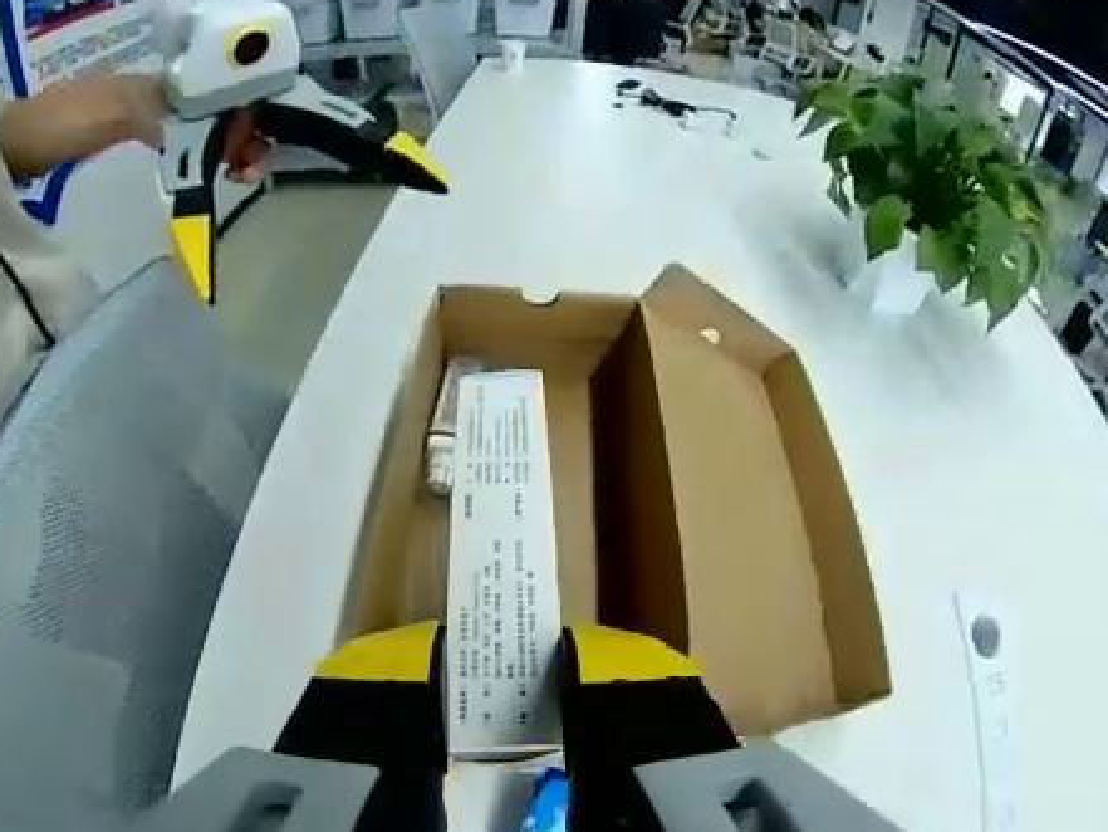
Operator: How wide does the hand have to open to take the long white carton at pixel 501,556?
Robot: In reality, the long white carton at pixel 501,556 is 2.7 cm wide.
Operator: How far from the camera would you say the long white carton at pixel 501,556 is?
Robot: The long white carton at pixel 501,556 is at a depth of 13.1 cm.
